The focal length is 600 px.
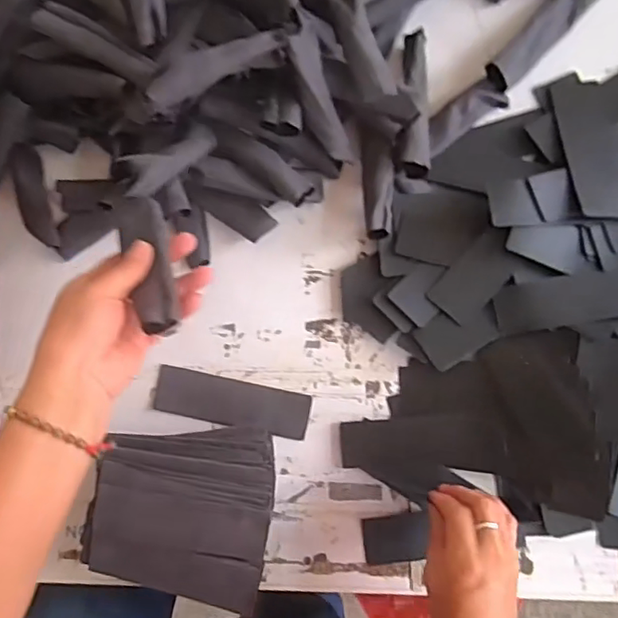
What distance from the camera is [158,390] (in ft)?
1.91

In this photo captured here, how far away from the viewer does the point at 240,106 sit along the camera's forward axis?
0.58 m

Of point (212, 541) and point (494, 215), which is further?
point (494, 215)

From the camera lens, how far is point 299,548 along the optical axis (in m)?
0.57

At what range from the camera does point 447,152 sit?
64.3 centimetres

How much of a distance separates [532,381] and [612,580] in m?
0.20

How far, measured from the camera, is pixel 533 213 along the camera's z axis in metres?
0.58

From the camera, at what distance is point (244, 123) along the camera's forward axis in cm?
58.3

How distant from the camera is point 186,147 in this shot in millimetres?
518

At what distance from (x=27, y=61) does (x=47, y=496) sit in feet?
1.31

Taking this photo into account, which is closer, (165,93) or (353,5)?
(165,93)

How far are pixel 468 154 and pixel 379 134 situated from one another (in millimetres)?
108

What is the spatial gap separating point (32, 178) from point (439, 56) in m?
0.43

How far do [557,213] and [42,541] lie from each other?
20.17 inches

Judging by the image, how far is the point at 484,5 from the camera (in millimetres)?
644

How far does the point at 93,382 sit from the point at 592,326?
1.452 feet

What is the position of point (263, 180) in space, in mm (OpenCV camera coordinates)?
(-46, -121, 568)

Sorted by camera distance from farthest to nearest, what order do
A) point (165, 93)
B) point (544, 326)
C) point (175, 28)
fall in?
point (544, 326)
point (175, 28)
point (165, 93)

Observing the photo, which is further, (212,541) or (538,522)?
(538,522)

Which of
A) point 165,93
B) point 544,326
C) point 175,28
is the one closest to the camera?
point 165,93

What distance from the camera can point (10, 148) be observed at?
0.57 metres

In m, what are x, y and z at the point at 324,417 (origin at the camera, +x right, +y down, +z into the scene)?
(0.013, 0.107, 0.581)

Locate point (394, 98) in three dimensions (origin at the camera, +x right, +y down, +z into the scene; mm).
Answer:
(72, -183, 541)
